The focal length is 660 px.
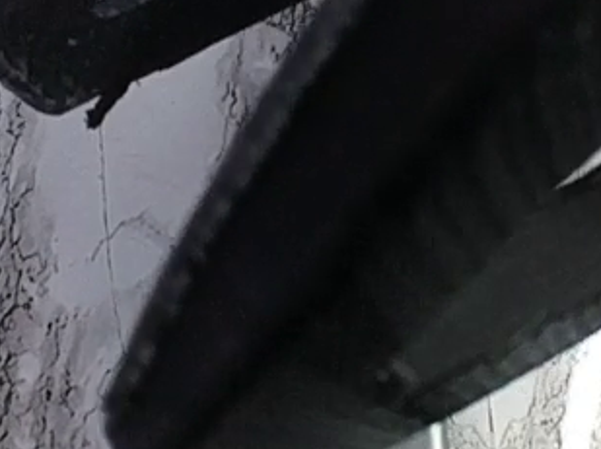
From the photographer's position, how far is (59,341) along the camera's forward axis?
0.199m

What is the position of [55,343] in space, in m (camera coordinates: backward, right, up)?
(-0.199, -0.079, -0.038)

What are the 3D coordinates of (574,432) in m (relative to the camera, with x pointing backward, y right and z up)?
(-0.186, 0.083, -0.067)

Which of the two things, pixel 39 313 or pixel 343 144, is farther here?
pixel 39 313

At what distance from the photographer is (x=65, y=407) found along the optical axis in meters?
0.193

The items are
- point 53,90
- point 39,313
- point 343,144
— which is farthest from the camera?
point 39,313

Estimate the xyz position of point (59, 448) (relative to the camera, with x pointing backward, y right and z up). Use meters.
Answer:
(-0.189, -0.076, -0.069)

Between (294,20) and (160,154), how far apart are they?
7.1 cm

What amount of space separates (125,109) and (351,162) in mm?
211

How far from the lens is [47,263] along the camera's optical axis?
208 millimetres

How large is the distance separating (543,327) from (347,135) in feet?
0.082

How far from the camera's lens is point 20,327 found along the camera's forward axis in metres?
0.201

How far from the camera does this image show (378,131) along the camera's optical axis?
0.027 meters

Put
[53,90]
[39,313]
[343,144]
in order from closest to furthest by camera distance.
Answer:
[343,144]
[53,90]
[39,313]

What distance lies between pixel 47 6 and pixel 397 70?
6.2cm

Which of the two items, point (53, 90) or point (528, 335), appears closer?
point (528, 335)

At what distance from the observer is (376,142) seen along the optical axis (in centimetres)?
2.7

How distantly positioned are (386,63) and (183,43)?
0.067 metres

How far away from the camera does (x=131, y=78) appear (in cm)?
8.7

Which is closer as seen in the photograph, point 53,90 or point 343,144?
point 343,144

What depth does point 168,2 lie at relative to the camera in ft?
0.271

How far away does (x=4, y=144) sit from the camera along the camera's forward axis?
0.222 m

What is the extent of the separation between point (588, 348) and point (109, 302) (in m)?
0.153
